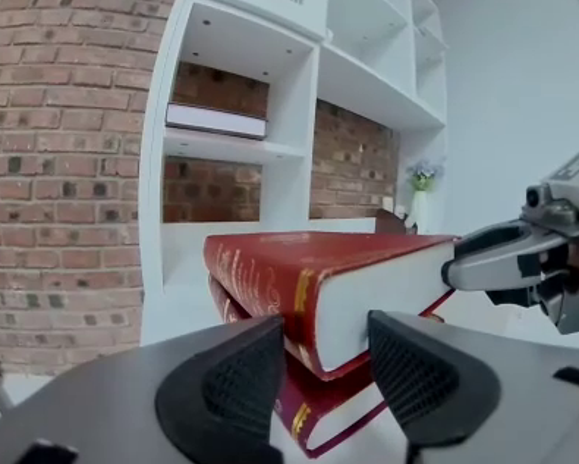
When you look at this picture and think about how far things are from the camera, which would you say is nearer, the surface at <166, 38> or the surface at <365, 71>? Tell me briefly.
Answer: The surface at <166, 38> is nearer.
When you look at this picture and think about how far things are from the camera, which would you say is nearer, the shelf at <233, 147> or the surface at <188, 179>? Tell me briefly.
Answer: The shelf at <233, 147> is nearer.
When you look at this picture and think about how far things are from the camera, which would you say is nearer, the surface at <522, 125> or the surface at <458, 97>? Tell me briefly.
Answer: The surface at <522, 125> is nearer.
When you look at this picture and think about how far things are from the camera, which would you say is nearer, the surface at <386, 149> or the surface at <205, 121>? Tell me briefly.
Answer: The surface at <205, 121> is nearer.
how far is the surface at <205, 121> from the shelf at <233, 147> in real life
Measure in inches. Tell me briefly.
Answer: roughly 3.1 inches
Estimate the distance that separates the surface at <365, 71> and the surface at <458, 97>. Measure in inches. Tell me briefly.
Answer: Somewhere around 22.0 inches.
